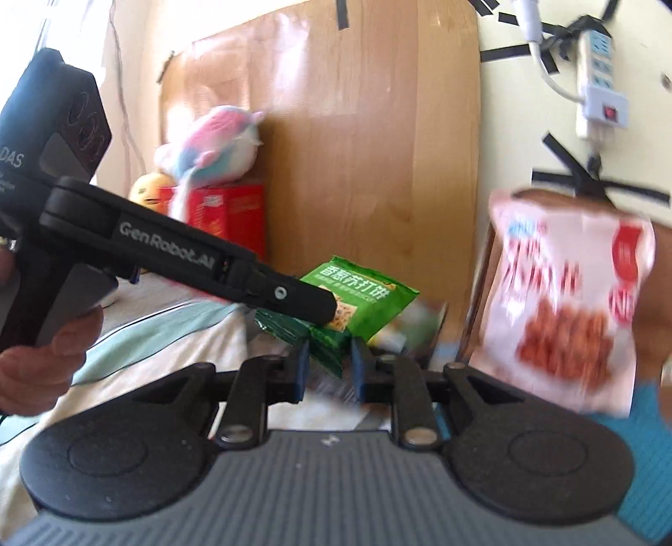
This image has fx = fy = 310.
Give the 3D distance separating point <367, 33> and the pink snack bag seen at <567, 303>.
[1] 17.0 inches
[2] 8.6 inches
[1]
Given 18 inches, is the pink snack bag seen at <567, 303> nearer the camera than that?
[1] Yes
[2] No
[1]
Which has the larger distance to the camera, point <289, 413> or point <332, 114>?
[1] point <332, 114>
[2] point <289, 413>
[1]
